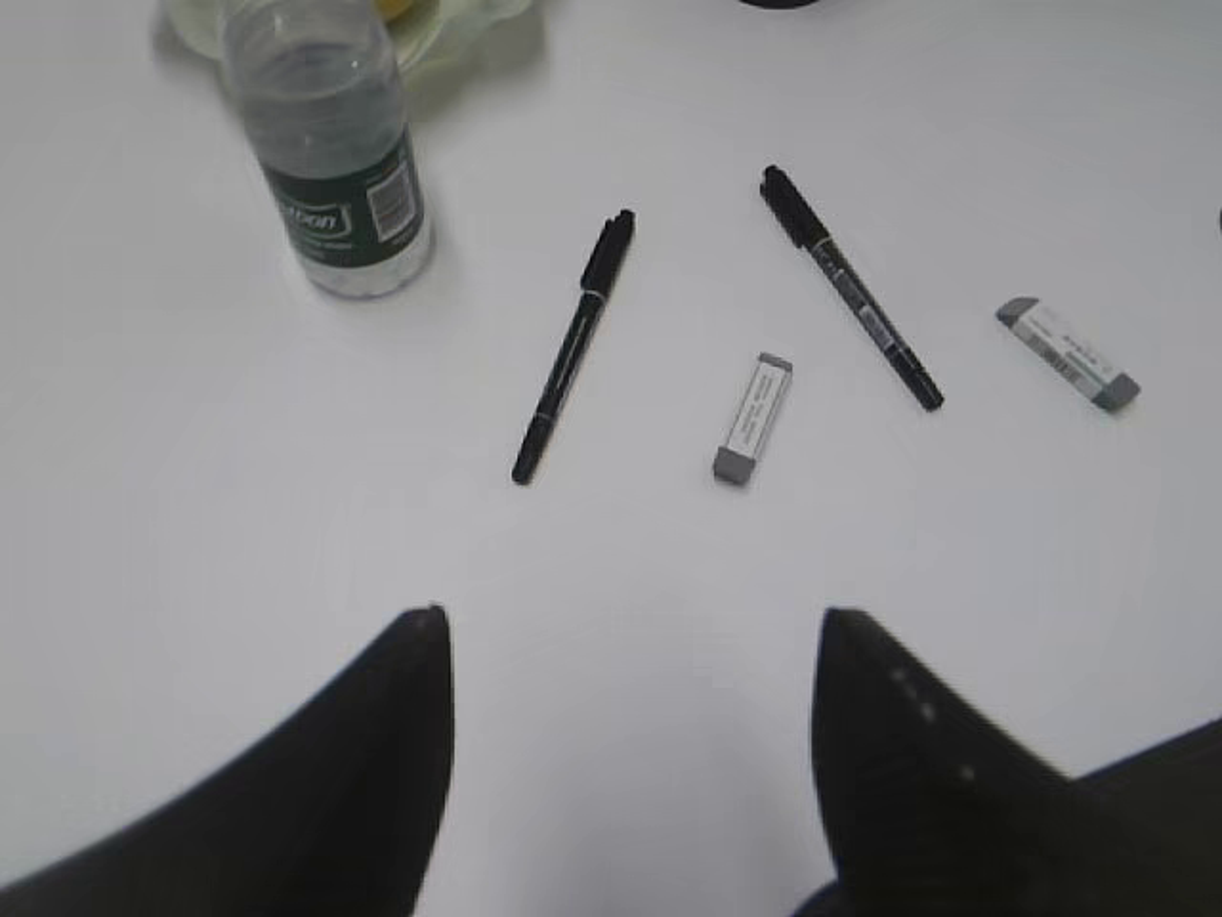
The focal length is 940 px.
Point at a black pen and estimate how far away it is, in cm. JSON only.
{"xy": [795, 214], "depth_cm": 43.4}
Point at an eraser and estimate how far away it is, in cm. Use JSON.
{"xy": [736, 459], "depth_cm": 37.1}
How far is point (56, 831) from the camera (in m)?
0.307
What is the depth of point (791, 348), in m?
0.408
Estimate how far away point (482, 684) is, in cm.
33.5
